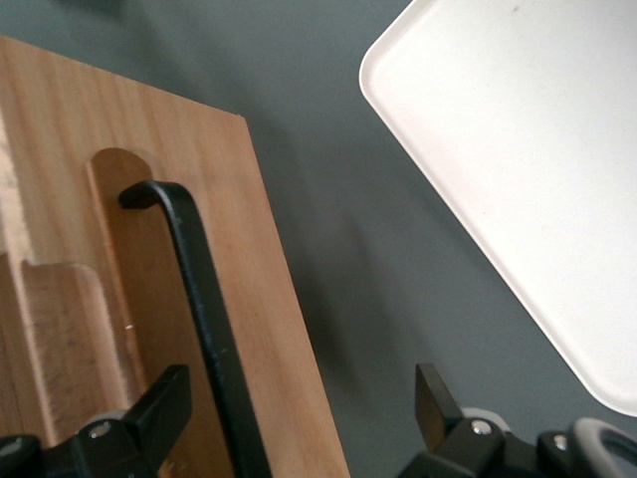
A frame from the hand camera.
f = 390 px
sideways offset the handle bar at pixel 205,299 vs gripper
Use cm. left: 4 cm
